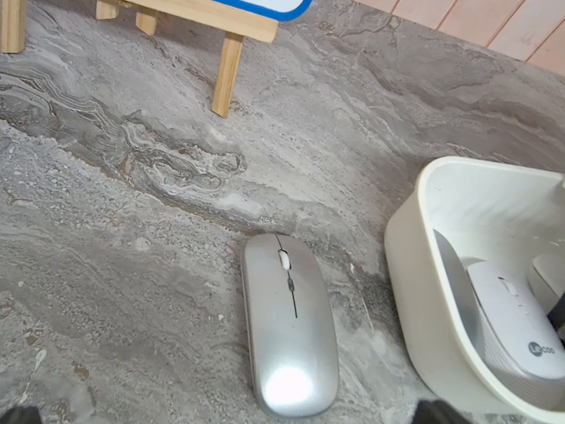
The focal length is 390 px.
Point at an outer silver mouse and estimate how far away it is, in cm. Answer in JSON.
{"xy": [293, 345], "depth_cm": 23.1}
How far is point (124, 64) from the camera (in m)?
0.348
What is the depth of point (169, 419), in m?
0.219
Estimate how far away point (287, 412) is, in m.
0.222
